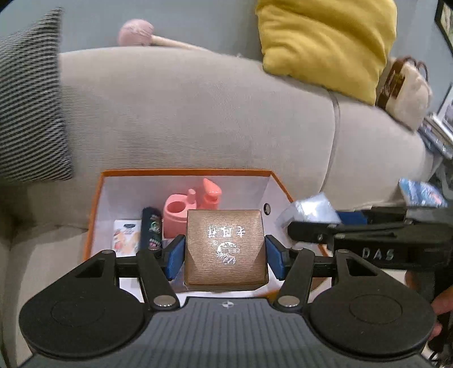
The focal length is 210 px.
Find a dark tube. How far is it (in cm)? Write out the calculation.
Location: (151, 228)
Edge pixels: (140, 228), (162, 230)
Size in pixels = √((162 - 140)² + (230 - 228)²) = 22 px
Physical size ≈ 3.5 cm
Distance = focal length · physical size / size in pixels = 210 · 3.5 / 22 = 33.4 cm
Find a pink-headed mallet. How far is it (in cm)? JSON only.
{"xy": [139, 35], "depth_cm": 29.3}
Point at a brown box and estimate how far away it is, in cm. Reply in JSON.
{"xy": [224, 249], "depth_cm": 12.9}
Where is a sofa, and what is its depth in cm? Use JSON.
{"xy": [198, 113], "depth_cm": 30.1}
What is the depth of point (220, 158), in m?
0.34
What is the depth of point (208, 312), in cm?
5.6
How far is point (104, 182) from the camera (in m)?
0.28
